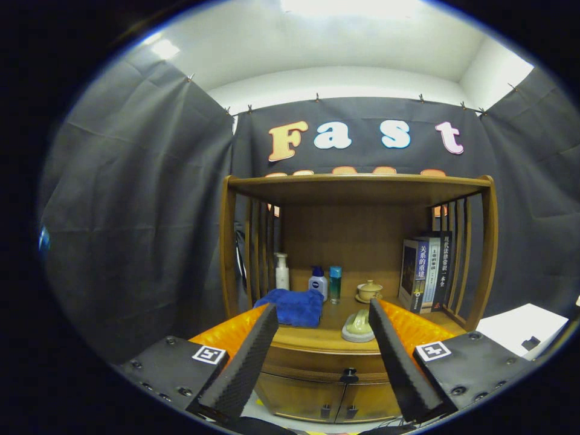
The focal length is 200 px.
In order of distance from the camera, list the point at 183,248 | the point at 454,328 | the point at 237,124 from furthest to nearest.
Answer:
the point at 237,124
the point at 183,248
the point at 454,328

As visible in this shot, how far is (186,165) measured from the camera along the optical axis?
92.3cm

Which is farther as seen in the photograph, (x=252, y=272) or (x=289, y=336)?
(x=252, y=272)

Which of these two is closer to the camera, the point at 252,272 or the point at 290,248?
the point at 252,272

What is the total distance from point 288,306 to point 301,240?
1.048 feet

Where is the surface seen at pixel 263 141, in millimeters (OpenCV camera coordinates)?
(-215, -643, 1334)

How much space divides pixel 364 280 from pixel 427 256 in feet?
0.937

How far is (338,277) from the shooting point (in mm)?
594

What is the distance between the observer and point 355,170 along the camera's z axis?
3.634ft

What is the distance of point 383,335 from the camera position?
86 mm

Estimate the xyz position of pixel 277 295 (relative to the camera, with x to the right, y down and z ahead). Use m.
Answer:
(-0.046, 0.262, 0.531)

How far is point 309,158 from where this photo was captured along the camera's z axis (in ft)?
3.965

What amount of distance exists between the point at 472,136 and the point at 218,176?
73.50 inches

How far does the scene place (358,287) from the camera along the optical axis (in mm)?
604

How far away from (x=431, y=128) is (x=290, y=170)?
1.072 meters

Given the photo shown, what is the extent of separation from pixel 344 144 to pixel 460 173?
829 millimetres

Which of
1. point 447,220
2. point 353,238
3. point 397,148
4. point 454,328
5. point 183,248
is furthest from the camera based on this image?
point 397,148

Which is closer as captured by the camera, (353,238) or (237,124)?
(353,238)

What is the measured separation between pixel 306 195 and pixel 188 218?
0.712 meters

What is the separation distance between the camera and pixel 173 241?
80.8 cm

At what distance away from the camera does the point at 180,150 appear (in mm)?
868

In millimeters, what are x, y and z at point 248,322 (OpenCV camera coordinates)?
(-32, 80, 111)

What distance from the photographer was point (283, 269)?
25.42 inches
